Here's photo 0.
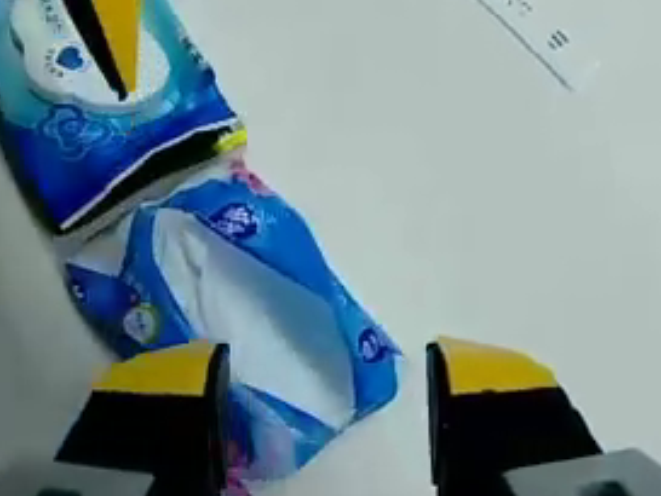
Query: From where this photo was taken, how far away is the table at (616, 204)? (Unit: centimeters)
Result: Roughly 31.1 centimeters from the viewpoint.
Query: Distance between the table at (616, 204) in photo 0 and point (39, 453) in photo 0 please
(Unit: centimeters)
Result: They're about 36.6 centimeters apart.
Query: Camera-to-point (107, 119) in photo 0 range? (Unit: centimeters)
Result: About 21.5 centimeters from the camera.
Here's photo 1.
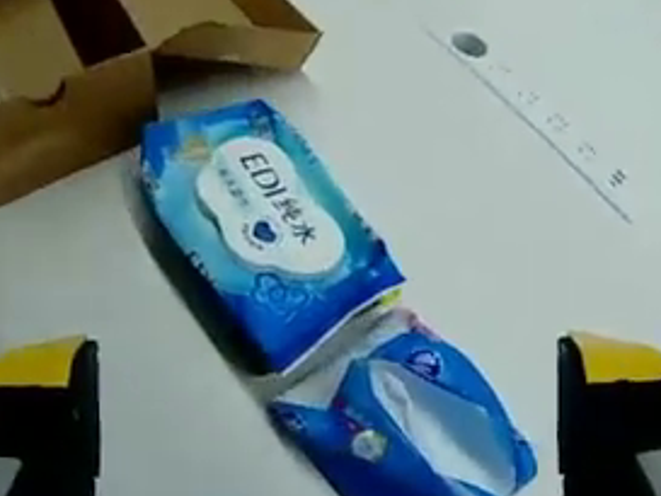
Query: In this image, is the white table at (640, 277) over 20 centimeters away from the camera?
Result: Yes.
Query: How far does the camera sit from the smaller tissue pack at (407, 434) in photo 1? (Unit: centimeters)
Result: It's about 24.5 centimeters away.
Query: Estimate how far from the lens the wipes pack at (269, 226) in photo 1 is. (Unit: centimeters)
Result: 30.5 centimeters.
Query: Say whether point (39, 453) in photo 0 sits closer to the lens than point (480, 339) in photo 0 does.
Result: Yes.
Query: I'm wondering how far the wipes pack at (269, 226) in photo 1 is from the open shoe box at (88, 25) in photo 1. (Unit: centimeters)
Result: It's about 27.4 centimeters.
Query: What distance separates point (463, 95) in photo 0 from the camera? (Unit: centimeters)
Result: 31.4 centimeters.
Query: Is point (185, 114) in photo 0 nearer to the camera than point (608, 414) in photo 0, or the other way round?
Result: Point (185, 114) in photo 0 is in front.
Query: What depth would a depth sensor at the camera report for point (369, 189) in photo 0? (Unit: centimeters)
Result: The depth is 27.8 centimeters.
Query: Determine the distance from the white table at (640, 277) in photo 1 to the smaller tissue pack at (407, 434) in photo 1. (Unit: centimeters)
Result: Looks like 27.4 centimeters.
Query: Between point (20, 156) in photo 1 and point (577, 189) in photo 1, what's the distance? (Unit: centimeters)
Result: Just about 45.0 centimeters.
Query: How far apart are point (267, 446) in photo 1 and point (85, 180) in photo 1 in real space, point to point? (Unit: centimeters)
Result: Roughly 22.5 centimeters.
